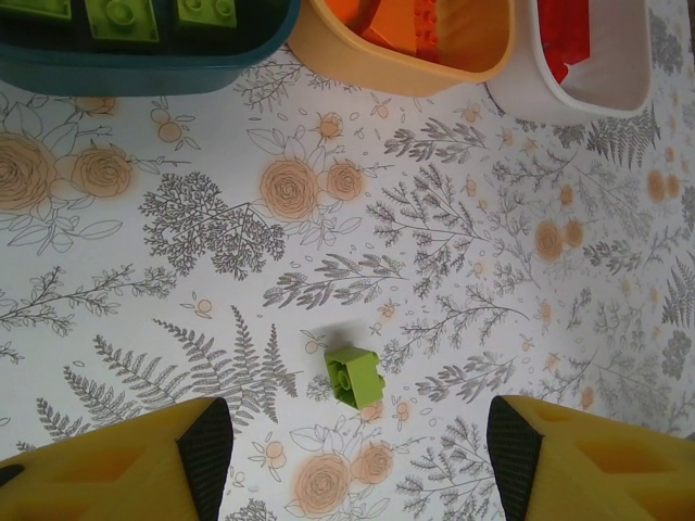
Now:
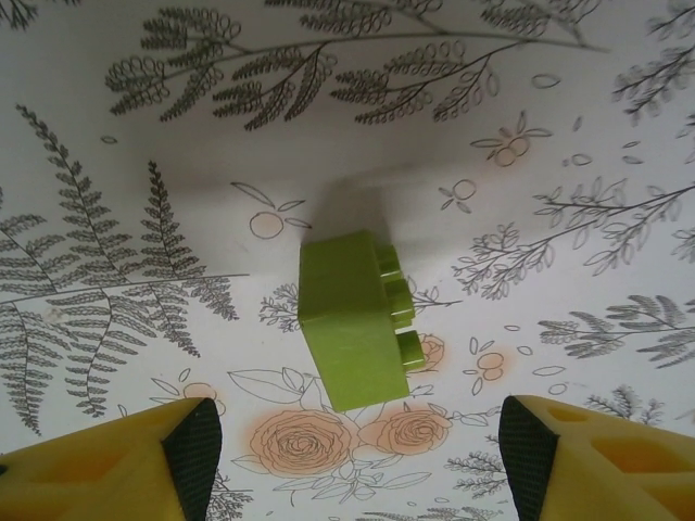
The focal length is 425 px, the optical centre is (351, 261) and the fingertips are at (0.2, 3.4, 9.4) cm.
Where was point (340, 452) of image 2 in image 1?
[342, 487]
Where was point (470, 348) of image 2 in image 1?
[392, 402]
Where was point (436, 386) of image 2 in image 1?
[382, 428]
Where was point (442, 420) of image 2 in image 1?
[388, 452]
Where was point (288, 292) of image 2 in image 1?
[318, 379]
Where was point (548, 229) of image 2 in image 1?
[407, 340]
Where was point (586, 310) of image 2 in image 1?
[431, 375]
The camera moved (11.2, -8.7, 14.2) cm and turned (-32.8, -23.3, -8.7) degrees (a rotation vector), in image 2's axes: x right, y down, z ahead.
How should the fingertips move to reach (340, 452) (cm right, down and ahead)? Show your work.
In image 1: (342, 487)
Lens distortion: small
Without the rotation = (342, 487) rotated by (32.8, 23.3, 8.7) degrees = (503, 238)
Parallax in y = 238 - 452 = -214 px
Pixels from centre = 238 - 261 = -23 px
Depth = (focal length * move down - pixels from centre * move ahead) / parallax = (425 * (-8.7) - (-23) * 14.2) / (-214) = (-3697.5 - (-326.6)) / (-214) = -3370.9 / (-214) = 15.8 cm
Right of the camera = (x - centre x) * depth / focal length = (340 - 351) * 15.8 / 425 = -0.4 cm
Down from the camera = (y - centre y) * depth / focal length = (452 - 261) * 15.8 / 425 = 7.1 cm
From the fingertips = (right, down, depth) - fingertips = (-0.4, 7.1, 15.8) - (0.2, 3.4, 9.4) = (-0.6, 3.7, 6.4) cm
Between the fingers? no
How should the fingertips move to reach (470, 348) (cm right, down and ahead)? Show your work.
In image 1: (392, 402)
Lens distortion: small
Without the rotation = (392, 402) rotated by (32.8, 23.3, 8.7) degrees = (580, 171)
Parallax in y = 171 - 348 = -177 px
Pixels from centre = 171 - 261 = -90 px
Depth = (focal length * move down - pixels from centre * move ahead) / parallax = (425 * (-8.7) - (-90) * 14.2) / (-177) = (-3697.5 - (-1278)) / (-177) = -2419.5 / (-177) = 13.7 cm
Right of the camera = (x - centre x) * depth / focal length = (470 - 351) * 13.7 / 425 = 3.8 cm
Down from the camera = (y - centre y) * depth / focal length = (348 - 261) * 13.7 / 425 = 2.8 cm
From the fingertips = (right, down, depth) - fingertips = (3.8, 2.8, 13.7) - (0.2, 3.4, 9.4) = (3.6, -0.6, 4.3) cm
Between the fingers? no
